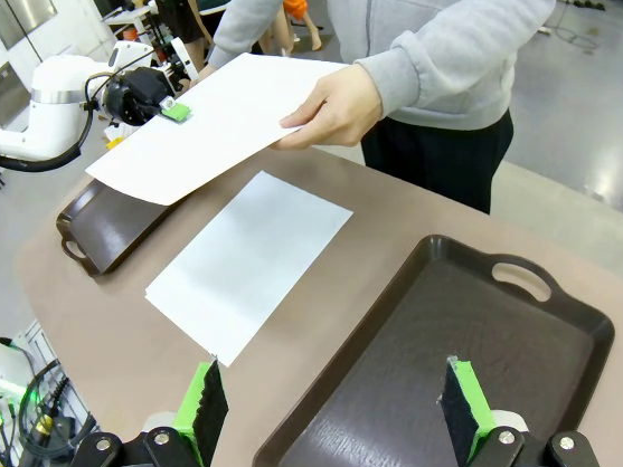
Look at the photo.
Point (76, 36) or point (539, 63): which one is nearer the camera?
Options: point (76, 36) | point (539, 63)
point (539, 63)
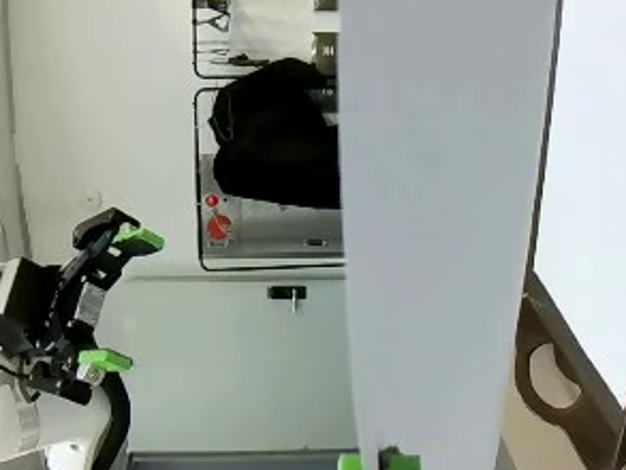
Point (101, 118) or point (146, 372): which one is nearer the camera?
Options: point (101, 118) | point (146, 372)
point (101, 118)
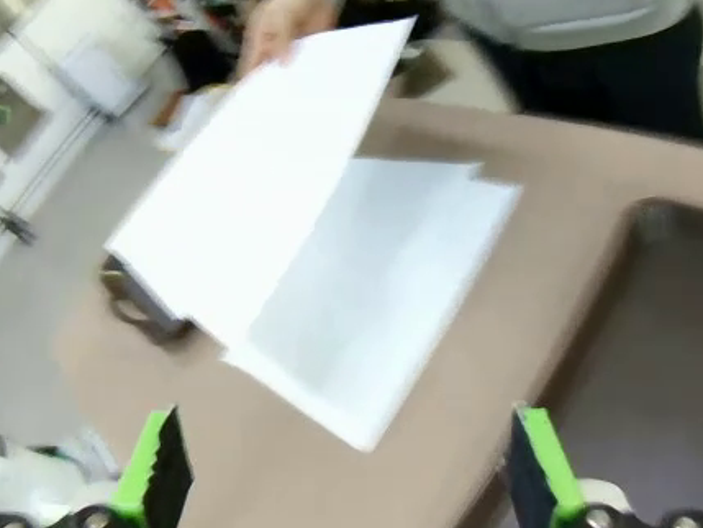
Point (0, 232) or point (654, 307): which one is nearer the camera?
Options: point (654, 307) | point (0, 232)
point (654, 307)
